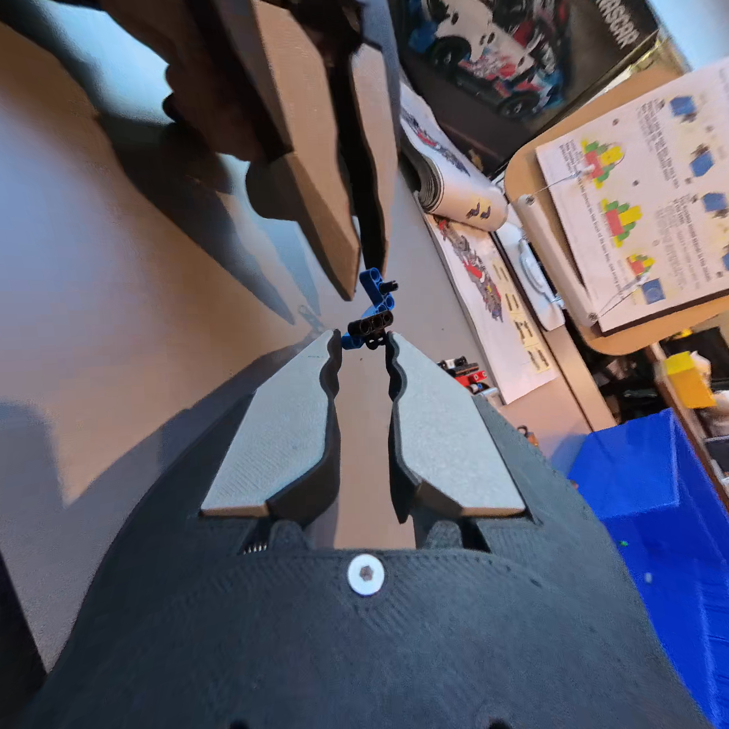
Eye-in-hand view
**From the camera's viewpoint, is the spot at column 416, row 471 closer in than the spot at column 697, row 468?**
yep

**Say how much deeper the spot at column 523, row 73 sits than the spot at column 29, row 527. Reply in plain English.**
I'd say 37.3 cm.

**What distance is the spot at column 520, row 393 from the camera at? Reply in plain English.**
The camera is 35.5 cm from the spot at column 520, row 393.

